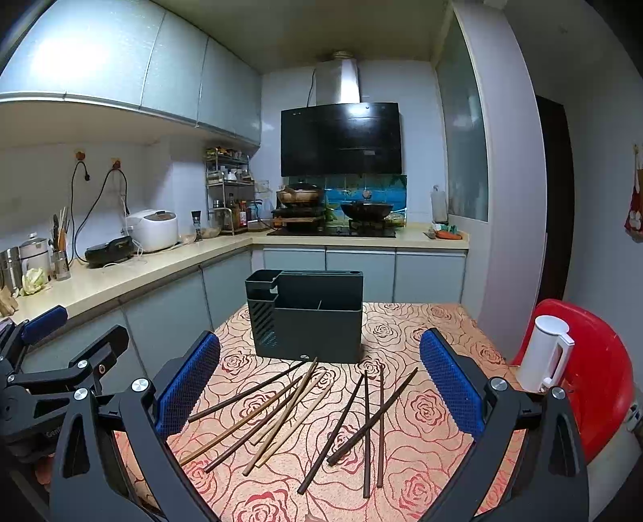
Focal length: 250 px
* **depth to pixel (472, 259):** 105 cm
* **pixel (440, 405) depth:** 31 cm
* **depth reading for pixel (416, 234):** 137 cm
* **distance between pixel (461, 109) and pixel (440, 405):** 142 cm
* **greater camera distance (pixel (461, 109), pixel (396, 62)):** Pixel (396, 62)
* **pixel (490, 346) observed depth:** 43 cm
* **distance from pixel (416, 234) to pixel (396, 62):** 137 cm
